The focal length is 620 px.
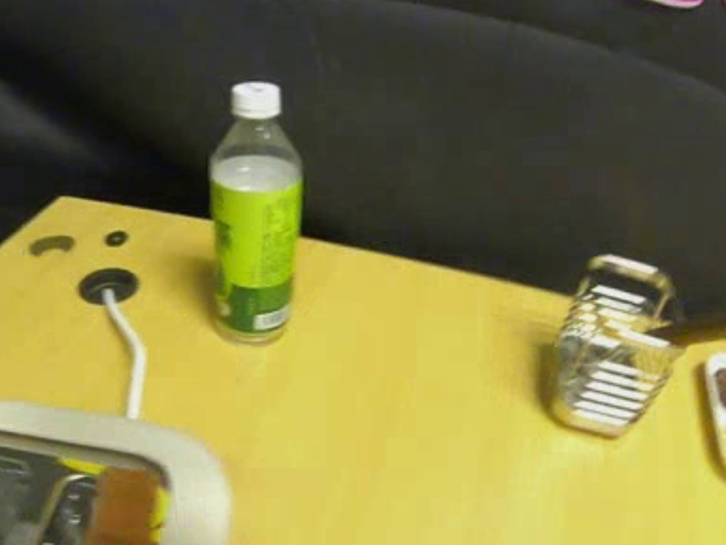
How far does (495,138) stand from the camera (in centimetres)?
54.9

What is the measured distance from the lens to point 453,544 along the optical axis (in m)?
0.337

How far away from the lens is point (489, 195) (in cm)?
58.3

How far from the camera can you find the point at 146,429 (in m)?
0.183

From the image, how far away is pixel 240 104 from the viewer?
378mm

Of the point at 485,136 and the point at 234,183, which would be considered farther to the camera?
the point at 485,136

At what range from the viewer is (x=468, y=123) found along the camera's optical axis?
1.788 ft

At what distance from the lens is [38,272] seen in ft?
1.702

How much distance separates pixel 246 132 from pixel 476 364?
26.2cm

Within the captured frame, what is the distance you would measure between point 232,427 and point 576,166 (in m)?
0.400

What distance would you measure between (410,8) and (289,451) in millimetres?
411

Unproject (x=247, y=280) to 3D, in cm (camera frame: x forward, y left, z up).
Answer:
(43.7, 8.2, -0.6)

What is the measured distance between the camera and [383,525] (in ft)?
1.119

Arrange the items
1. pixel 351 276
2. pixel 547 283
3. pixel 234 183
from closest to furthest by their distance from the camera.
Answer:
pixel 234 183 → pixel 351 276 → pixel 547 283

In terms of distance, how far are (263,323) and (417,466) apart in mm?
168

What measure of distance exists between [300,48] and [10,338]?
38.5cm

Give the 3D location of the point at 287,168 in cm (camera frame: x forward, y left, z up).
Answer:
(40.6, 4.7, 7.8)

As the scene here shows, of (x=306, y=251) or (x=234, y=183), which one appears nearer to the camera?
(x=234, y=183)

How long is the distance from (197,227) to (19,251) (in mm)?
186

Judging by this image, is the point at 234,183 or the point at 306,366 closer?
the point at 234,183

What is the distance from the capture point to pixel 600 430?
1.402 ft

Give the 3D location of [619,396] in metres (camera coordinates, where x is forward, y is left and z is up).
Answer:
(0.422, -0.198, -0.093)

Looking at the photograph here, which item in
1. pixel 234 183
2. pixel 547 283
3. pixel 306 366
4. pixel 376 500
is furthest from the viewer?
pixel 547 283
